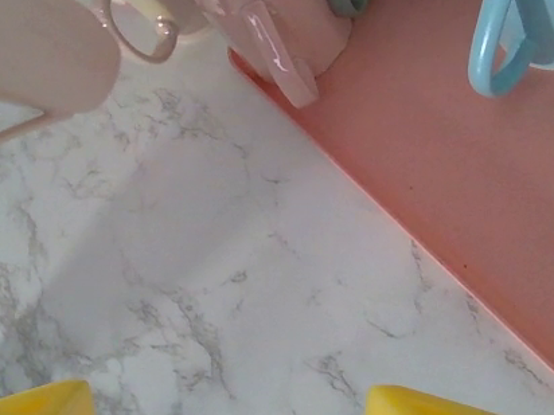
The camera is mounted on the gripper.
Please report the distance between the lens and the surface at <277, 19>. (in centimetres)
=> 32.5 centimetres
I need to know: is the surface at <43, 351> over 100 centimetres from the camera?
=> No
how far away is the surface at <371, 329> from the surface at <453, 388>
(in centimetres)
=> 5.2 centimetres
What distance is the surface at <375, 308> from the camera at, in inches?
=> 12.2 inches
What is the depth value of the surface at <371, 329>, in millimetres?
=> 308 millimetres
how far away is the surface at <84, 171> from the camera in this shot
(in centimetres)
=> 47.9 centimetres
